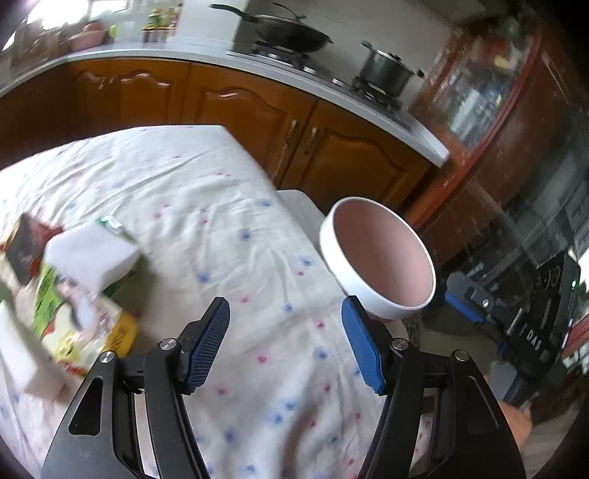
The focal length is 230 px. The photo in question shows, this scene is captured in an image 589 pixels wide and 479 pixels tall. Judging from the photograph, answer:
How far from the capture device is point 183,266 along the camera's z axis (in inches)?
8.10

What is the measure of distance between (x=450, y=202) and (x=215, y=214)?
720 millimetres

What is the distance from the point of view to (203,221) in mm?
249

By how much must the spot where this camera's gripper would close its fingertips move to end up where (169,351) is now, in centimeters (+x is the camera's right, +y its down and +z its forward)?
(-4.1, 0.5, -6.3)

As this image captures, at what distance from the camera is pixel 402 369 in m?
0.06

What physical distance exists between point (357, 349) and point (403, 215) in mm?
885

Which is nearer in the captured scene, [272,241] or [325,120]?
[272,241]

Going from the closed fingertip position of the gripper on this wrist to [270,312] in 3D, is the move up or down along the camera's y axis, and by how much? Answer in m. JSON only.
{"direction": "down", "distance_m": 0.032}

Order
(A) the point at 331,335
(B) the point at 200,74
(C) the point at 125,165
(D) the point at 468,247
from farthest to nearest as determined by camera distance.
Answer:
(D) the point at 468,247, (B) the point at 200,74, (C) the point at 125,165, (A) the point at 331,335

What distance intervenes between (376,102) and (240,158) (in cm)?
74.2

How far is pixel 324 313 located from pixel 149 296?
0.568 ft

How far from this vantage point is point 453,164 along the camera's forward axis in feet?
1.97

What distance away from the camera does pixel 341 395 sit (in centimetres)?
17.1

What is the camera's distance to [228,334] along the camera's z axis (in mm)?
182

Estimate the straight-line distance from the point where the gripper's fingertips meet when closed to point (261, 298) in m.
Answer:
0.09

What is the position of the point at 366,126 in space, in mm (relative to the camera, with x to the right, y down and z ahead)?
(264, -365, 622)

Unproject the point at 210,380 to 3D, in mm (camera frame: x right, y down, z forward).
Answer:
(-59, 111, 151)

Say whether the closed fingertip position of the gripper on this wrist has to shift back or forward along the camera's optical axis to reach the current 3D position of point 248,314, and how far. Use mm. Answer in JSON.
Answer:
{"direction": "forward", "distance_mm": 69}

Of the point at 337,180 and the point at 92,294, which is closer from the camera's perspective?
the point at 92,294

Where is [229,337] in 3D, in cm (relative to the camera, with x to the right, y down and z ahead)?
(-4.7, 8.2, 18.0)

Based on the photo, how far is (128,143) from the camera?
0.944ft

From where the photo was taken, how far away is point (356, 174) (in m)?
0.75

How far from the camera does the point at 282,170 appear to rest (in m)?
0.81

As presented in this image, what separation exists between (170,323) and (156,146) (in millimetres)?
283

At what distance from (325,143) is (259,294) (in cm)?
63.5

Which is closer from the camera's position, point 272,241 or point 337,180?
point 272,241

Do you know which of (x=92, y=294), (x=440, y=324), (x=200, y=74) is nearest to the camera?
(x=92, y=294)
